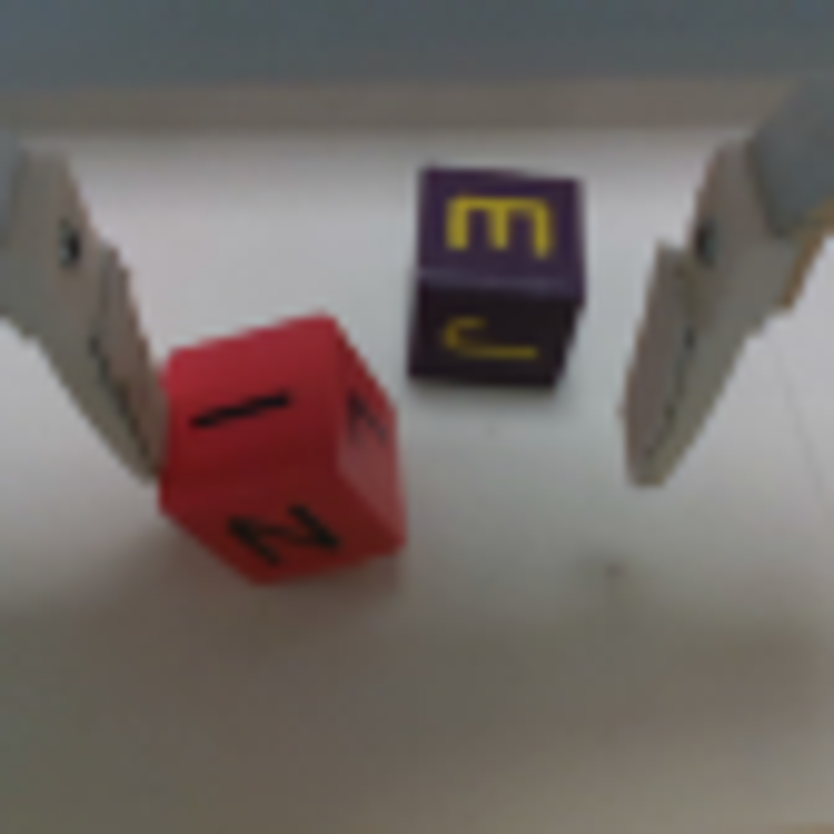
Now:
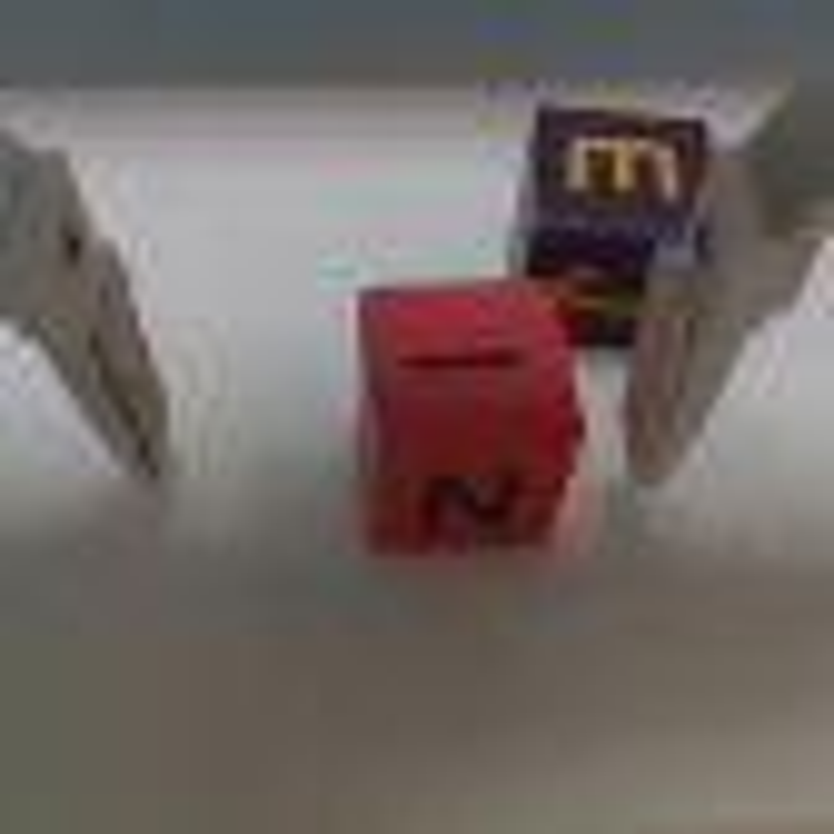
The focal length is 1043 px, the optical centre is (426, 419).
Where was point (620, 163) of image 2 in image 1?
[497, 222]
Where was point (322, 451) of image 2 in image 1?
hidden
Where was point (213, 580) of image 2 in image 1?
[123, 618]
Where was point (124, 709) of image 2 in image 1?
[37, 741]
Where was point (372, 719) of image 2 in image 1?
[267, 743]
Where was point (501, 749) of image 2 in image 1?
[385, 767]
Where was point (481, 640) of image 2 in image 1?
[370, 667]
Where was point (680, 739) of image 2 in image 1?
[548, 753]
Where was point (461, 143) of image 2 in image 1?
[366, 193]
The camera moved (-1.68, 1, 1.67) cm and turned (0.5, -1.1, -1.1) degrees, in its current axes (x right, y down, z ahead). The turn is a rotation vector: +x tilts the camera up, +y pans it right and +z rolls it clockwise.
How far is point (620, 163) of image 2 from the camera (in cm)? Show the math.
Same point in image 1: (497, 222)
Lens distortion: small
With the camera's turn undone = (497, 222) rotated by (-0.5, 1.1, 1.1) degrees = (521, 233)
Parallax in x = 521 - 620 = -99 px
Pixels from centre = 521 - 426 = 95 px
Depth = (focal length * move right - pixels from centre * move ahead) / parallax = (1043 * (-1.68) - 95 * 1.67) / (-99) = (-1752.24 - 158.65) / (-99) = -1910.89 / (-99) = 19.3 cm
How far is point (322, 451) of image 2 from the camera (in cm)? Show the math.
Same point in image 1: hidden, so can't triangulate
Depth ~ 19.6 cm
